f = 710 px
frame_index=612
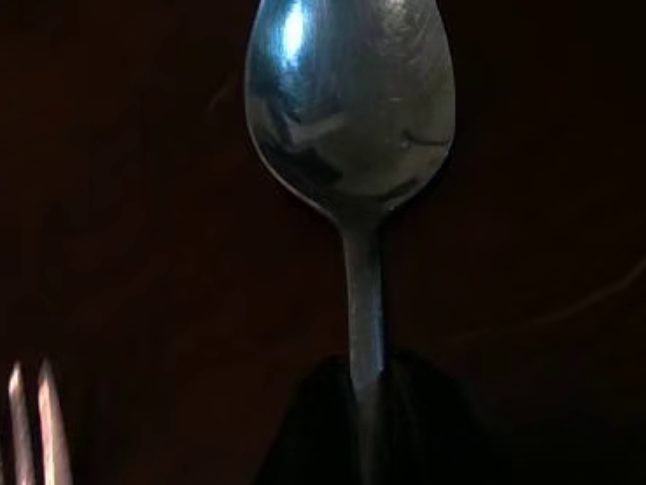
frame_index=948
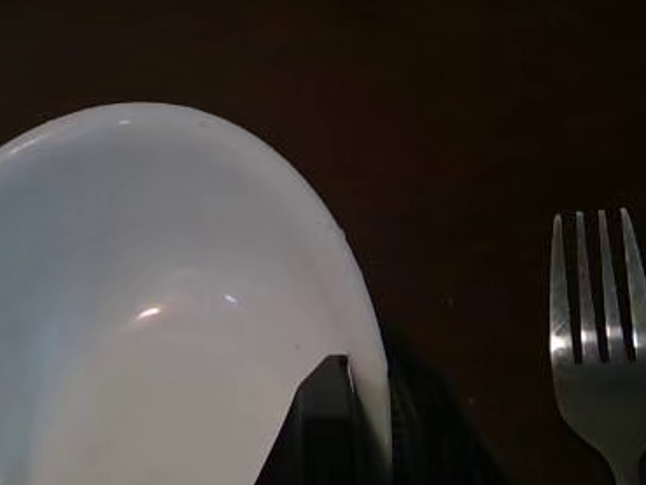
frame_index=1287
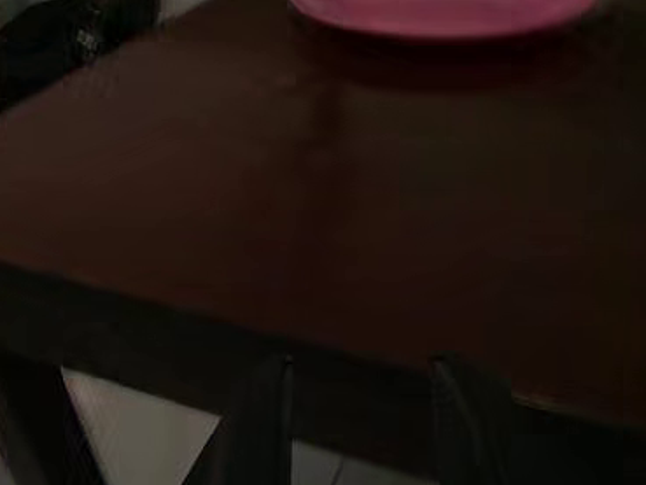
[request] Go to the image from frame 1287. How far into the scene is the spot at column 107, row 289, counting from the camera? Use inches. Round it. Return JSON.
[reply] {"estimate_in": 10}
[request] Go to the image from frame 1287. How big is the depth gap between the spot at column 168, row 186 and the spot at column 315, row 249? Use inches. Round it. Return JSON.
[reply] {"estimate_in": 2}
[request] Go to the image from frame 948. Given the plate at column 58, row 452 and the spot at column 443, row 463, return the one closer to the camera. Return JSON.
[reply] {"estimate": "spot at column 443, row 463"}
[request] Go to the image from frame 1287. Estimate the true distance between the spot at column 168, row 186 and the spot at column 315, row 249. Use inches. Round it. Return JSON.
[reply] {"estimate_in": 3}
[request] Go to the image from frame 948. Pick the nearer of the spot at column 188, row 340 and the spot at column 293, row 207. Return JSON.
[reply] {"estimate": "spot at column 293, row 207"}
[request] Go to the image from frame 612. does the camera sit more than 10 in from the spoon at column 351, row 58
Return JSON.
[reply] {"estimate": false}
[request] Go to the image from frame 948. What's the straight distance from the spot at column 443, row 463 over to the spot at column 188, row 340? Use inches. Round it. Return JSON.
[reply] {"estimate_in": 3}
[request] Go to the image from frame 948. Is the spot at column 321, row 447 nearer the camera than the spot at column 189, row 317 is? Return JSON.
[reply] {"estimate": true}
